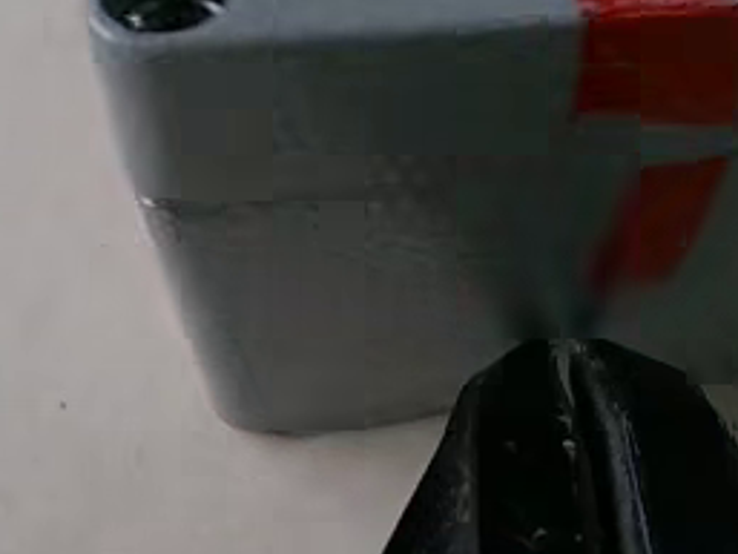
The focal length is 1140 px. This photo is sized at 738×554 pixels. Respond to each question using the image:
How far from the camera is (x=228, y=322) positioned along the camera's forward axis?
91 mm

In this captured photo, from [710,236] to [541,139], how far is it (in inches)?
0.78

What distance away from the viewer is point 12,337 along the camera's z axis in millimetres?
116

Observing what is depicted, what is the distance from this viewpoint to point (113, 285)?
4.67 inches

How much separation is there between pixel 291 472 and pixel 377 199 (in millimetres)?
40

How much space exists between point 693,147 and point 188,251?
0.117 ft

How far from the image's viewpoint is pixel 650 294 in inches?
3.58

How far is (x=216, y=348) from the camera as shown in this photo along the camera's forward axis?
0.314ft

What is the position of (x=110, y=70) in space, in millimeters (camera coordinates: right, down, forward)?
(-15, -12, 67)

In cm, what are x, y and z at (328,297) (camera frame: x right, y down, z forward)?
(-0.3, 0.2, 8.8)

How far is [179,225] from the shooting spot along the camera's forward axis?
3.09 inches

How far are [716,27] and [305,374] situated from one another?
5.0cm

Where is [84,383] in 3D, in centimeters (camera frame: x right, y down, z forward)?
(-2.8, 1.0, 11.3)

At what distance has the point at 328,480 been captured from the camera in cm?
10.8

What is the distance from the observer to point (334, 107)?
69mm

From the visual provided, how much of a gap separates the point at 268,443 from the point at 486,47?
0.056 m

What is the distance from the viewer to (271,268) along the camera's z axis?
0.274 feet
